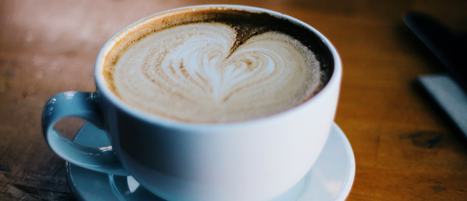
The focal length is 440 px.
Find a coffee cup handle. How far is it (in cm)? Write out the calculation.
Pixel: (71, 147)
Edge pixels: (53, 96), (109, 173)
Apparent size = √((109 − 53)² + (173 − 96)²) = 95 px
Physical size ≈ 4.2 cm
Distance = focal length × physical size / apparent size = 440 × 4.2 / 95 = 19.5 cm
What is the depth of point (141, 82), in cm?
19.2
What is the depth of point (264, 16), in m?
0.237
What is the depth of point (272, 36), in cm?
22.9
